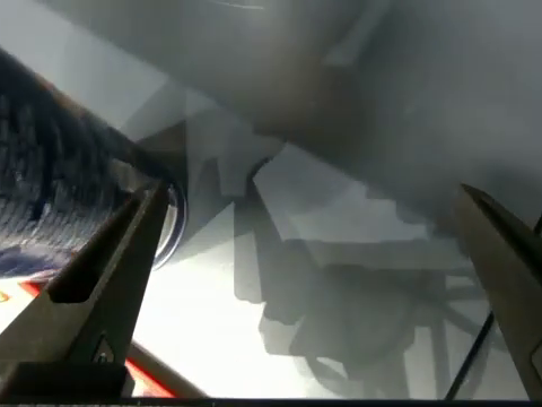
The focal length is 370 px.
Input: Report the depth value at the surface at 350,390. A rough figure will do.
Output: 18 cm
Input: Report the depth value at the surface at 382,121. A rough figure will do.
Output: 21 cm
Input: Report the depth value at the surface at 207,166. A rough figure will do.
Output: 22 cm
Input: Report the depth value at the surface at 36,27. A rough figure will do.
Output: 25 cm
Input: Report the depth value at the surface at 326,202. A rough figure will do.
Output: 20 cm
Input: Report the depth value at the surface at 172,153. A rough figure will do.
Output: 22 cm
